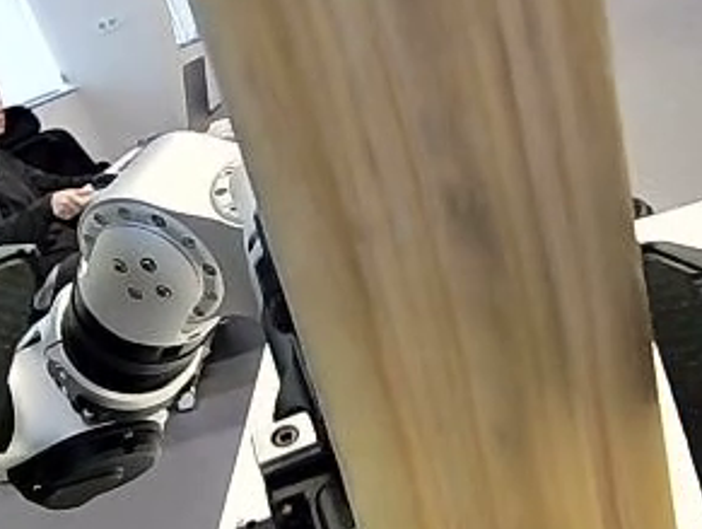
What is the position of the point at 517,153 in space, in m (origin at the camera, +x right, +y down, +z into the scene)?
(0.017, -0.012, 0.077)

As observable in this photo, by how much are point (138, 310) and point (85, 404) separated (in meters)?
0.062

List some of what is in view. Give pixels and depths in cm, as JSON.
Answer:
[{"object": "leg", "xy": [413, 218], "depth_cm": 7.8}]

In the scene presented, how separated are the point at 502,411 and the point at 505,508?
0.039 feet

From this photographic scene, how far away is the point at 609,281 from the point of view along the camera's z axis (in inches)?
3.10

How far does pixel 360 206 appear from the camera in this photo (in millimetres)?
77

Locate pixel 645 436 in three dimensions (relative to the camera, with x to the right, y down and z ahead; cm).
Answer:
(3.3, 1.9, 8.5)

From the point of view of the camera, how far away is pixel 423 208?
0.255ft

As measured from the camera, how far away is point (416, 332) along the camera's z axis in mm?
79

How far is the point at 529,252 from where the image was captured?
0.079m

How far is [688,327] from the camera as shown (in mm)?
91

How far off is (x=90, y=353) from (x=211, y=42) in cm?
25.1

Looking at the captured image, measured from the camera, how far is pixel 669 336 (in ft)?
0.313

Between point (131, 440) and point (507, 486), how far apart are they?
0.890 ft

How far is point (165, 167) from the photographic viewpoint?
266mm
